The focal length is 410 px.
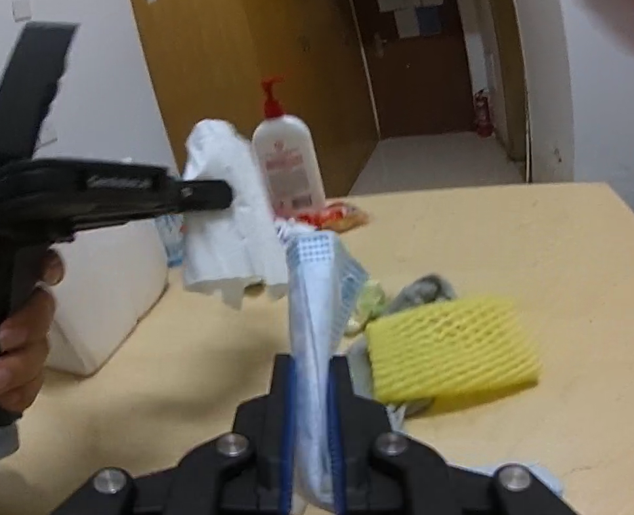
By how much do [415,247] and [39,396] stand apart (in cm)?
43.2

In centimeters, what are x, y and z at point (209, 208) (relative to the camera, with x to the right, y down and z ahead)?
(-6.5, -3.0, 23.9)

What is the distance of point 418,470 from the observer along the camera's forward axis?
0.07 meters

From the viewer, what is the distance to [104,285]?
1.191ft

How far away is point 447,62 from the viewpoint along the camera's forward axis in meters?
3.52

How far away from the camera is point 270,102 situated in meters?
0.49

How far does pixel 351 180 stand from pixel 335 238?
2.83 meters

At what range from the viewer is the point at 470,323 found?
257 mm

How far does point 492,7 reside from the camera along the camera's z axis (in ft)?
7.47

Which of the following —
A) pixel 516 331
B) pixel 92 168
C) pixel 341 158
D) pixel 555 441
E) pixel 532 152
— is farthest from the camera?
pixel 341 158

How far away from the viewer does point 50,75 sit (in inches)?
5.40

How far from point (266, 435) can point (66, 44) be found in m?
0.18

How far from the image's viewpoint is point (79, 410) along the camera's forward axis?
29.7 centimetres

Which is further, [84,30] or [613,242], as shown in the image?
[84,30]

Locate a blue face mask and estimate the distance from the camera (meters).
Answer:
(312, 314), 0.125 meters

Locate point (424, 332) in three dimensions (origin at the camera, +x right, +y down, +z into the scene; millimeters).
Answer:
(71, 49, 255)

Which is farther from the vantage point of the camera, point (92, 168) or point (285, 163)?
point (285, 163)

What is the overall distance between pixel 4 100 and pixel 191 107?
185.8 centimetres
